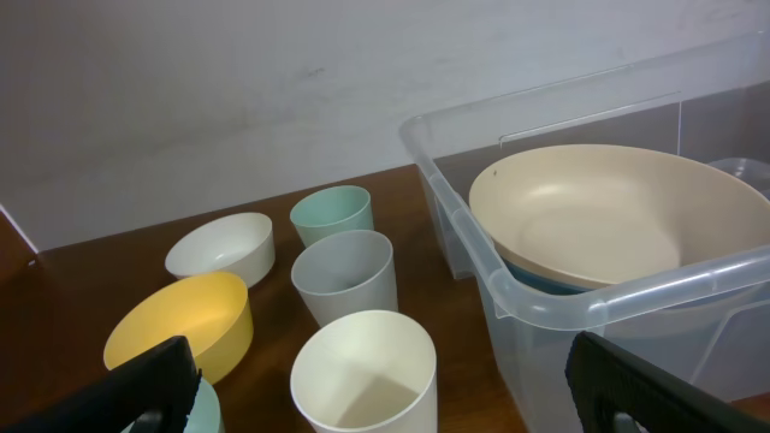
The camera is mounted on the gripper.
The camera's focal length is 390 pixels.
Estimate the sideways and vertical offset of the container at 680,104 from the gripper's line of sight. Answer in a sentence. 29.8 cm right and 0.3 cm up should do it.
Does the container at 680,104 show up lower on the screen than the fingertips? No.
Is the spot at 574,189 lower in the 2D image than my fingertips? No.
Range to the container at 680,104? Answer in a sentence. It's roughly 39.2 cm from the lens.
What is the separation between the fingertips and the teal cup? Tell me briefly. About 31.1 cm from the teal cup.
